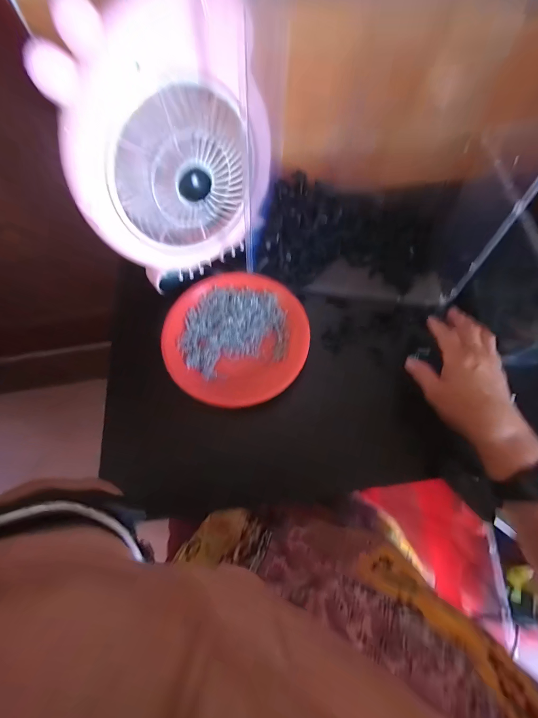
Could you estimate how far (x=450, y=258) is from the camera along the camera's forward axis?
17.21 inches

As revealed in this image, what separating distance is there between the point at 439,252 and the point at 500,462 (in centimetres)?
31.3

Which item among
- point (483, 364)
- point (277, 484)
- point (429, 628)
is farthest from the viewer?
point (277, 484)

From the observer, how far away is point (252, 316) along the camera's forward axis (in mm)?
419

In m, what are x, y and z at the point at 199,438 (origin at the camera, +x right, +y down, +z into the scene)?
(-0.126, 0.145, 0.523)

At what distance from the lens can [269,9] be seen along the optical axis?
30.6 cm

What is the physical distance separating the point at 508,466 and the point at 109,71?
0.511 metres

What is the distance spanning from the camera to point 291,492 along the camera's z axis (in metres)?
0.371

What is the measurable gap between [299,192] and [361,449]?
39.0cm

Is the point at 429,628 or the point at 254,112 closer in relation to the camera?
the point at 429,628

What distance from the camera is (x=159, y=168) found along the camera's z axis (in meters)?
0.315

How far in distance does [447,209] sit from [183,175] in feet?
1.266

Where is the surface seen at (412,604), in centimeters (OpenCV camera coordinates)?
(10.0, 17.1, 19.9)

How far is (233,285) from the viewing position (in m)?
0.432

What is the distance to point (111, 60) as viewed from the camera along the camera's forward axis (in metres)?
0.244

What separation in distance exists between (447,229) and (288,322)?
285 mm

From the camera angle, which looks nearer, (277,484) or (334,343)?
(277,484)

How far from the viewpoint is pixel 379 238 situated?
1.531 ft

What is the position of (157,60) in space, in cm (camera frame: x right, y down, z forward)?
(-10.0, -26.7, 25.7)

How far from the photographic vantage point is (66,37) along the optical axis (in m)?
0.223

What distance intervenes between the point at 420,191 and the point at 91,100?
439mm

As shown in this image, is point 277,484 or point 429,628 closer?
point 429,628

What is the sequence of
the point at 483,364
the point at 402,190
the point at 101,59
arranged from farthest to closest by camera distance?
the point at 402,190 → the point at 483,364 → the point at 101,59
